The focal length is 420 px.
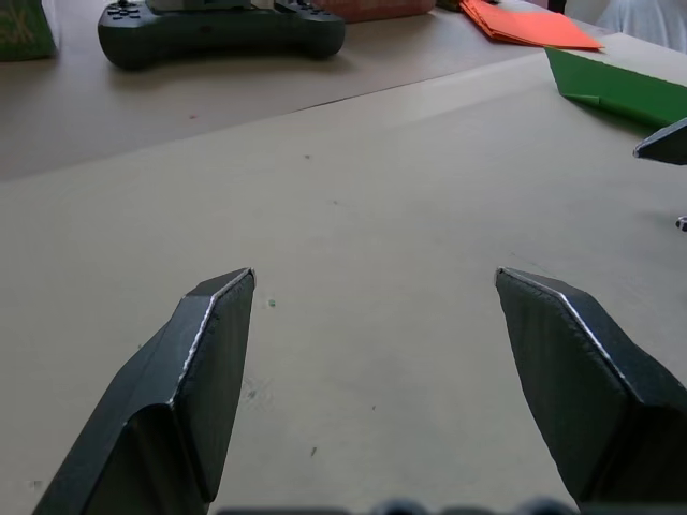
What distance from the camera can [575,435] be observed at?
6.8 centimetres

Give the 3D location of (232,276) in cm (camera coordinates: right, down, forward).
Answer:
(-2.4, 0.4, 9.2)

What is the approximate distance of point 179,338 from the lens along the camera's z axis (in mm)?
67

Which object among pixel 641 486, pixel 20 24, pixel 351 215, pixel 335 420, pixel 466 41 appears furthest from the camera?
pixel 466 41

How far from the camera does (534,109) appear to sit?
37.4 cm

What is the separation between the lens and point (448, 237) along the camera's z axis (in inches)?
8.99

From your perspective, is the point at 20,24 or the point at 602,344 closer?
the point at 602,344

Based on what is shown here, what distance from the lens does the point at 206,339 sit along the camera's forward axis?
0.067m

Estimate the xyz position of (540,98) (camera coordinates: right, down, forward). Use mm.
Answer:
(186, -149, 396)

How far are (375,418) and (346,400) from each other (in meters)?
0.012

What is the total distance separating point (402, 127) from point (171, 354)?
0.289 meters

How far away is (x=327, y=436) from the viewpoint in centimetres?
14.0

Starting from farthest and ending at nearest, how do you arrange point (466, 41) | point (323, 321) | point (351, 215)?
point (466, 41), point (351, 215), point (323, 321)

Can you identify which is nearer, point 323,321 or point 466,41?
point 323,321

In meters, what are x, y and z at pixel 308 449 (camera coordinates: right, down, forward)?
(-0.011, 0.062, 0.136)

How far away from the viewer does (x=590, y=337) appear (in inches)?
2.60

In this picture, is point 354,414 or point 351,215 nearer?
point 354,414

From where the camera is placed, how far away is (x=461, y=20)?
583 millimetres

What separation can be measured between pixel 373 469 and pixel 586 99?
0.401 metres

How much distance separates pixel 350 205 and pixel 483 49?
366mm

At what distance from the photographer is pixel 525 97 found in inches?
15.55
